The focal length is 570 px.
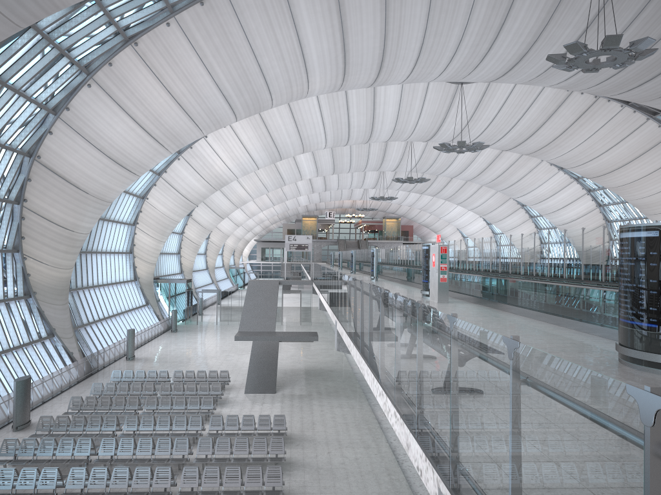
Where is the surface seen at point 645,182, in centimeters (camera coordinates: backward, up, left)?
(-4875, 558, -2680)

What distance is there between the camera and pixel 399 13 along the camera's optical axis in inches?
1025

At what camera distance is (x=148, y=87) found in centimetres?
2581

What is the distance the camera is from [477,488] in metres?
2.94

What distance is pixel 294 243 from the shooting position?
3306cm

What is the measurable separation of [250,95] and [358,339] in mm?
23010

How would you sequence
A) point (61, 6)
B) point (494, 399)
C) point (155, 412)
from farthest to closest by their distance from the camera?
point (155, 412) → point (61, 6) → point (494, 399)

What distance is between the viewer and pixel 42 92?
2300 centimetres

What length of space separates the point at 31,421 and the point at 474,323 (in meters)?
17.6

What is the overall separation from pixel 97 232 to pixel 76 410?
1716cm

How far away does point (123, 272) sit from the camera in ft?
145

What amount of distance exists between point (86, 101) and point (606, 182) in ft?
146

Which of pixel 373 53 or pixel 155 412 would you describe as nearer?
pixel 155 412

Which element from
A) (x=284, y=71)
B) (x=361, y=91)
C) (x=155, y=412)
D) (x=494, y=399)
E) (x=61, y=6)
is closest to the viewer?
(x=494, y=399)

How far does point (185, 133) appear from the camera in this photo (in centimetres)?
2995

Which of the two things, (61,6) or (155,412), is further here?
(155,412)

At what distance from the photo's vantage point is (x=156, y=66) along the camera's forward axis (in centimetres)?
2508

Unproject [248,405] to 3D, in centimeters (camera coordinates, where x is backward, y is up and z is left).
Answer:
(-2435, -671, 347)

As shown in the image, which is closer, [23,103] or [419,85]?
[23,103]

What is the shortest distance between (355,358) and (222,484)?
27.2 feet

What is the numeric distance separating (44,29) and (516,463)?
2173 cm

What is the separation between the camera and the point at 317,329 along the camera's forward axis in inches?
1968

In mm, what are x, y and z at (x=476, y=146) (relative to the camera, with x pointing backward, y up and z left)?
(-40082, 7073, -10237)
